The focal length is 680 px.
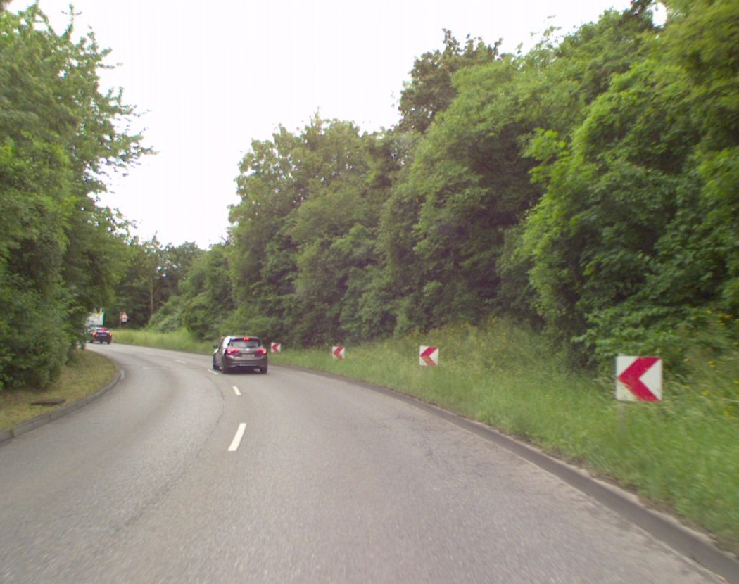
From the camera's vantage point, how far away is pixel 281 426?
11.6 meters

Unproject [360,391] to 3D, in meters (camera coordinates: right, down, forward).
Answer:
(-0.24, 2.74, 18.69)

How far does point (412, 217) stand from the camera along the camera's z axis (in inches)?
1003

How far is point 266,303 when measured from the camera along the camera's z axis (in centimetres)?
4260

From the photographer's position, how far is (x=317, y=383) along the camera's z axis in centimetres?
2236

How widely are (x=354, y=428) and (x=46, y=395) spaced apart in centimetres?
898

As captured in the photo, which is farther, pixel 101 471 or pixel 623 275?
pixel 623 275

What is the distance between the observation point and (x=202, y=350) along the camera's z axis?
4759 centimetres

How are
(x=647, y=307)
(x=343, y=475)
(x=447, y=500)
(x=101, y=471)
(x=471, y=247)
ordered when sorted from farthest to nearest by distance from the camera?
(x=471, y=247) > (x=647, y=307) > (x=101, y=471) > (x=343, y=475) > (x=447, y=500)

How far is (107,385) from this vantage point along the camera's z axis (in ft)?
63.8

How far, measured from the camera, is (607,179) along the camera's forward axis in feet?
40.9

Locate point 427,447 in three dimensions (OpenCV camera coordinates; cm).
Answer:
(80, 213, 936)

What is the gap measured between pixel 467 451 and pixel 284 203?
3658cm

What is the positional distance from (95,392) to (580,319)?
38.8 feet

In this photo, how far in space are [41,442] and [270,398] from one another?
7433 mm

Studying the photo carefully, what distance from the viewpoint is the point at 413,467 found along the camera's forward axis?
791cm

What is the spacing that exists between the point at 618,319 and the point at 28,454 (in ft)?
31.5

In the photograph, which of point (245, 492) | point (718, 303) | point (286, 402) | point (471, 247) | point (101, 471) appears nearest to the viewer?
point (245, 492)

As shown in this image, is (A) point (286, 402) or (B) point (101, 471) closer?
(B) point (101, 471)

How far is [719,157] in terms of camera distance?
950 cm

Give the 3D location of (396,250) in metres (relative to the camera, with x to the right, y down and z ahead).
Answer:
(1.11, -1.62, 28.17)

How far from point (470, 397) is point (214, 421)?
4.79 meters

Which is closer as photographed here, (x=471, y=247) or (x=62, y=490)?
(x=62, y=490)
